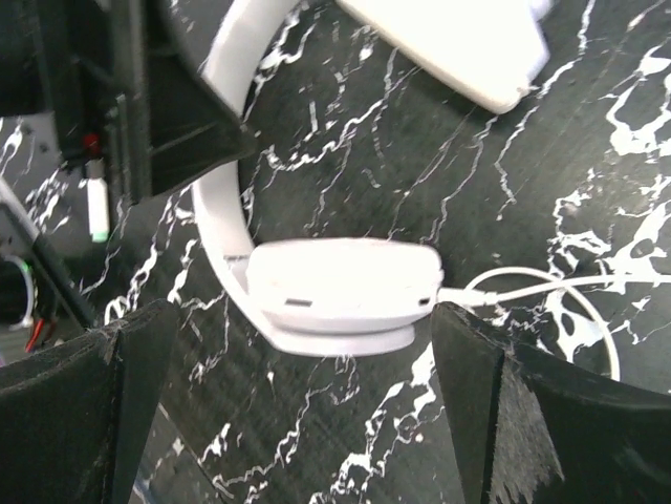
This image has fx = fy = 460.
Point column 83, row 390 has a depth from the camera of 0.09 m.
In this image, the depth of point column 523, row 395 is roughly 0.08 m.
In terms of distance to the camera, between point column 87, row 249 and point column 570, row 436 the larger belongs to point column 87, row 249.
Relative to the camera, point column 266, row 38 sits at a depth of 0.28 m.
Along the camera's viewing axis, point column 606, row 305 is 0.20 m out.
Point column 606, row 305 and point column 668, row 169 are 0.06 m apart.
